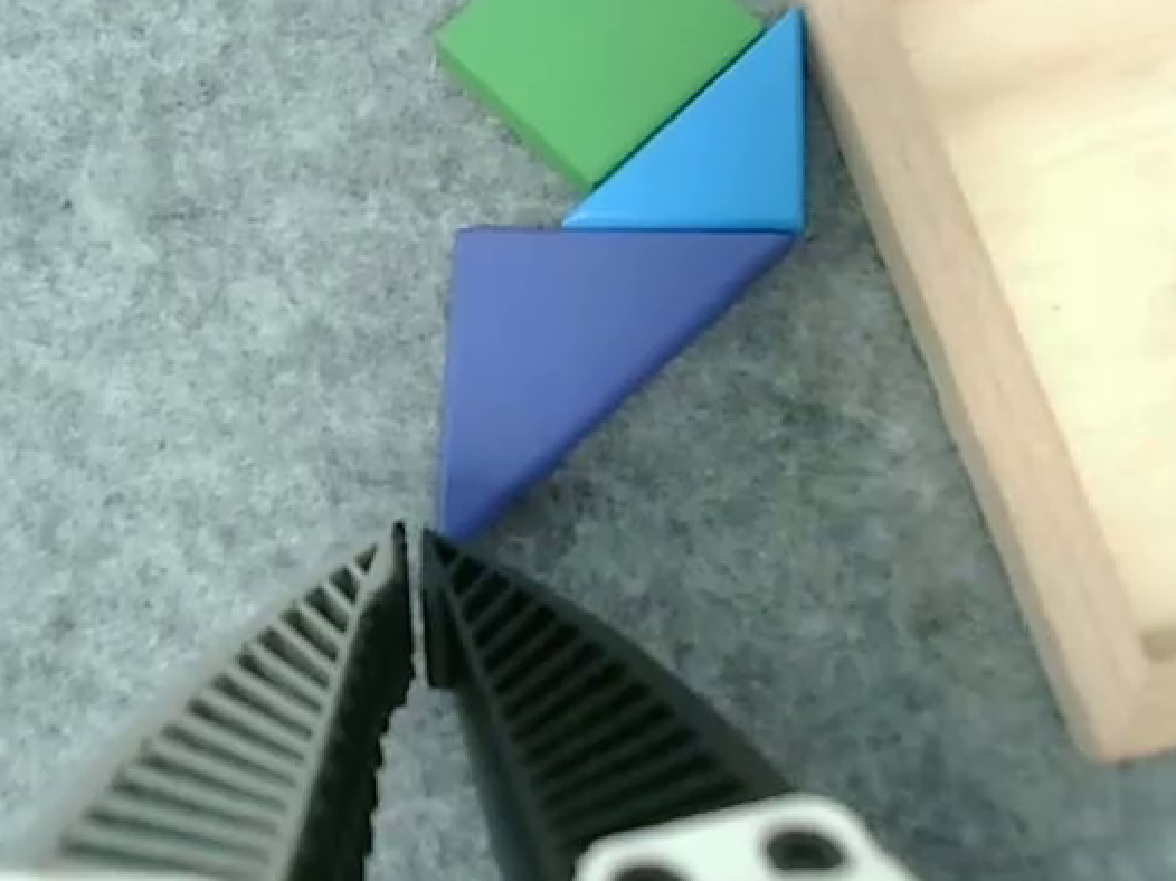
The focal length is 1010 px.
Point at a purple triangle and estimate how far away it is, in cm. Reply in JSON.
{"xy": [566, 318], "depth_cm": 14.0}
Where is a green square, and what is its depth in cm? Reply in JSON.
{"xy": [602, 32], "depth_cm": 14.9}
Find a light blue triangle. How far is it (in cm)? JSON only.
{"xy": [721, 168], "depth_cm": 14.2}
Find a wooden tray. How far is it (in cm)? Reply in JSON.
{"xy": [1025, 27], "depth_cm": 14.8}
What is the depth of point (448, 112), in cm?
15.9
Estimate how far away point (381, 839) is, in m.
0.136
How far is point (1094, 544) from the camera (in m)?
0.124
